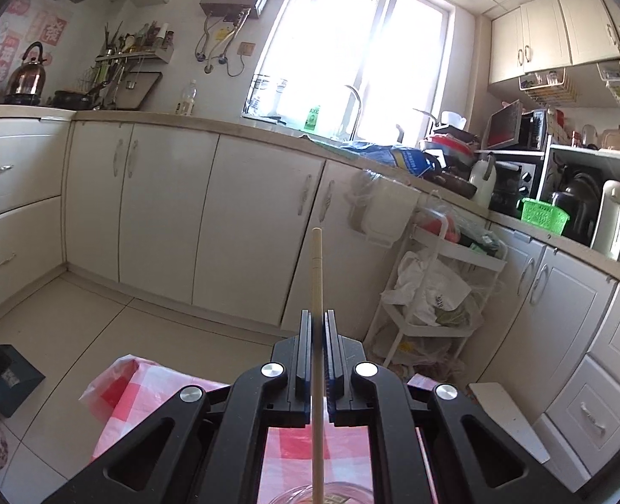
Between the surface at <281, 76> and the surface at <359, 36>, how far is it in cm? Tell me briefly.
~57.6 cm

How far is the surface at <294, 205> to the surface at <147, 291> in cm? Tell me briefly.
It comes to 70.5 cm.

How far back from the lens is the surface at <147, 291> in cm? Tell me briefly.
The surface at <147, 291> sits about 93.3 cm away.

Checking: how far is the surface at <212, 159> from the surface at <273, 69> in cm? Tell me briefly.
Approximately 87.8 cm.

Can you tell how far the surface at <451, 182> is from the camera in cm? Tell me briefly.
It's roughly 91.4 cm from the lens.

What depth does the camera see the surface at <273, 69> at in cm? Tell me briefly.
About 123.7 cm from the camera.

